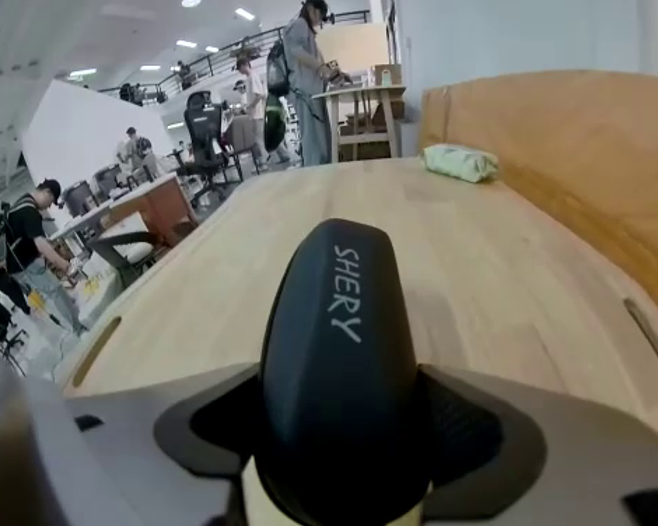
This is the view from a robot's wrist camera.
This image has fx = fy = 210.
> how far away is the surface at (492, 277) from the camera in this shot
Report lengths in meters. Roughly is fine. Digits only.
0.19
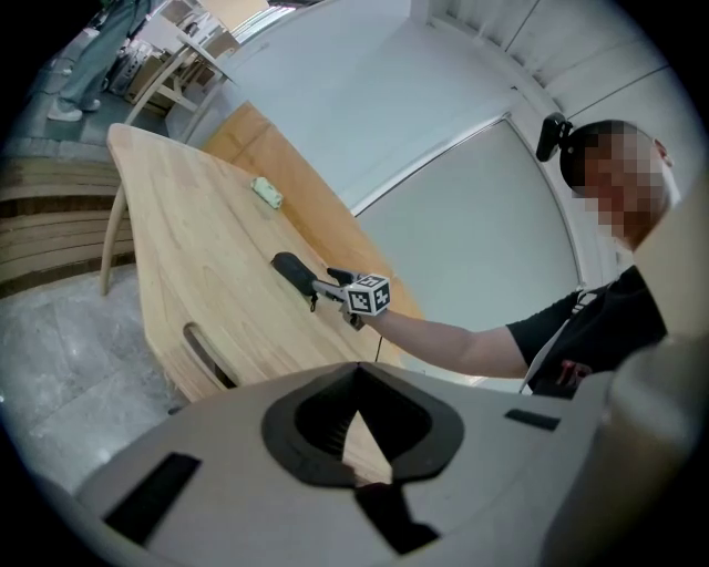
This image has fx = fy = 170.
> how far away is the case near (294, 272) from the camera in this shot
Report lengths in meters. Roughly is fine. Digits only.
0.46
